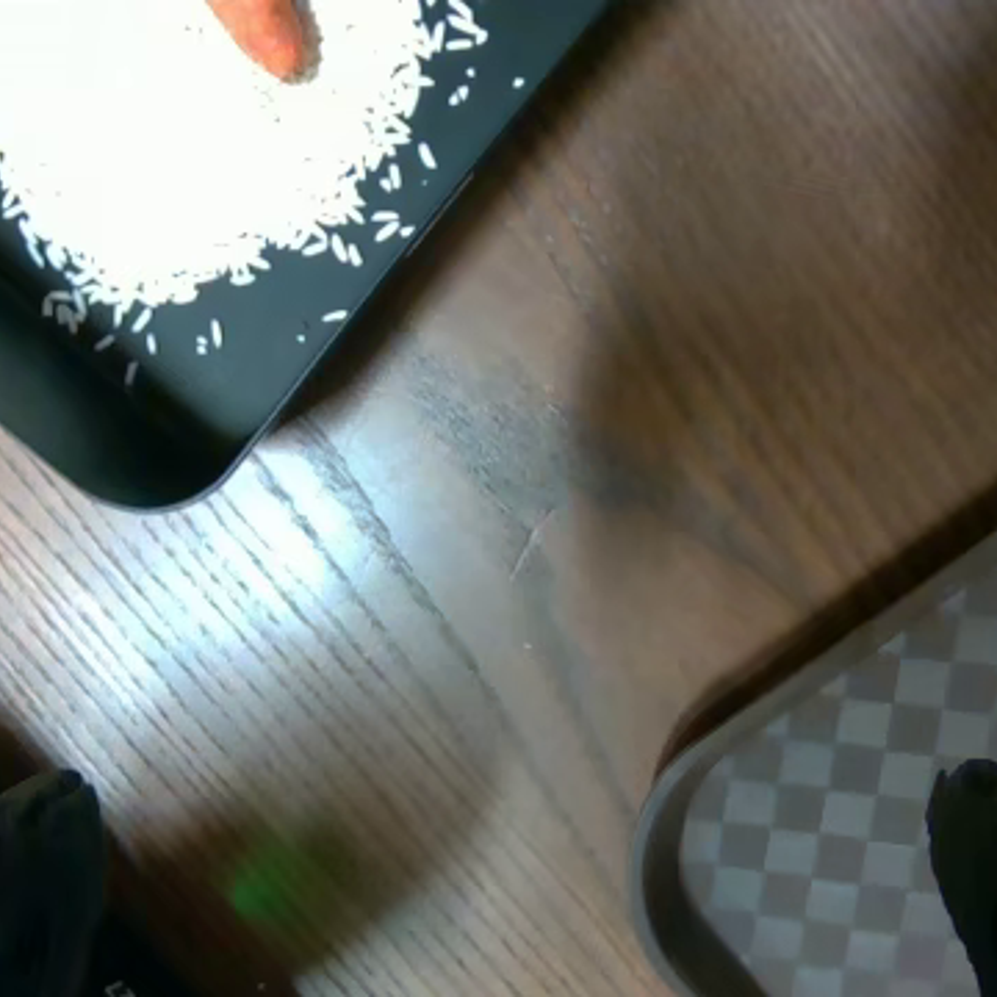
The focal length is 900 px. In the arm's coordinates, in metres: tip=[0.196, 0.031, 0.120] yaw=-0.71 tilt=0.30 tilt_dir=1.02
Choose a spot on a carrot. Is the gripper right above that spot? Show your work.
Carrot: at (275, 51)
Where the gripper would land: (530, 552)
Error right in the image ≈ -0.057 m
Error up in the image ≈ 0.116 m
Image right, in the arm's axes = (cos(yaw), sin(yaw)) = (cos(-0.71), sin(-0.71)) = (0.758, -0.652)
Image up, in the arm's axes = (-sin(yaw), cos(yaw)) = (0.652, 0.758)
Move = error right × image right + error up × image up = -0.057 × (0.758, -0.652) + 0.116 × (0.652, 0.758) = (0.032, 0.125) m
Goal = tip + move = (0.196, 0.031) + (0.032, 0.125) = (0.228, 0.156) m
Distance to move = √(0.032² + 0.125²) = 0.129 m
Lined up (within 0.02 m)? 0.129 ≥ 0.02, so no
